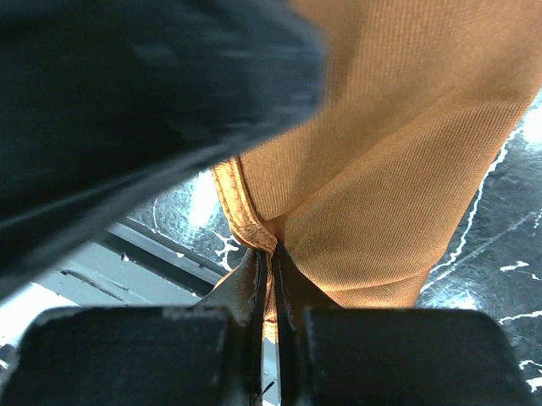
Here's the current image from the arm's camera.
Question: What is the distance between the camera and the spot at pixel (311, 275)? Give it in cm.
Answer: 13.9 cm

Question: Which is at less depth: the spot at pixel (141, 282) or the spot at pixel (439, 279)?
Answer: the spot at pixel (439, 279)

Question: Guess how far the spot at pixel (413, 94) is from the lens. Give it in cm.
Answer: 8.9 cm

